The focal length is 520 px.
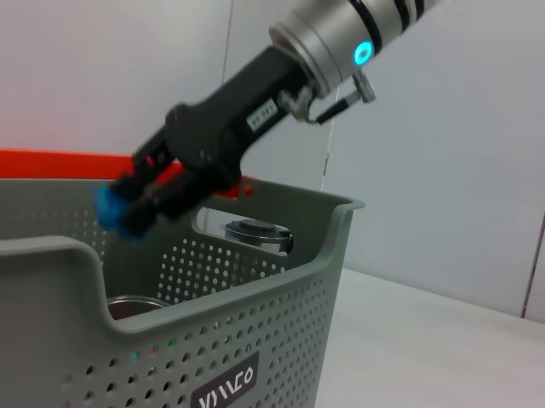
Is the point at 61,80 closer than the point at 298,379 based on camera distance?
No

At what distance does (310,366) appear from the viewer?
372mm

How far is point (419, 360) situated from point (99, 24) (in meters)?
0.50

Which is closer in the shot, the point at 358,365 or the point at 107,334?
the point at 107,334

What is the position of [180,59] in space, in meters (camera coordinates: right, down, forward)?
(-0.098, -0.168, 0.592)

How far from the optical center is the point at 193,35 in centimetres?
60.3

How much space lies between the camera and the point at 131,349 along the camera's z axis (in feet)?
0.67

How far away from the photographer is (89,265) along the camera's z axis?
0.570 ft

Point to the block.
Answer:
(114, 212)

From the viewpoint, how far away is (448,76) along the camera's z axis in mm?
888

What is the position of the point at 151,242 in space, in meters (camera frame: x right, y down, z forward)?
(-0.116, 0.035, 0.517)

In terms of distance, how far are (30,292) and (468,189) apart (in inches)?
32.52

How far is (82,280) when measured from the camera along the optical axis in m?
0.18

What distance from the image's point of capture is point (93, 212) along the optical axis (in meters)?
0.48

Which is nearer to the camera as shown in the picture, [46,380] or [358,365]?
[46,380]

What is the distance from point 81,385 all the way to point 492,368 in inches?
21.78

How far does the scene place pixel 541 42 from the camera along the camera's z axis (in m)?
0.81

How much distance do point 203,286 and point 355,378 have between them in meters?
0.18
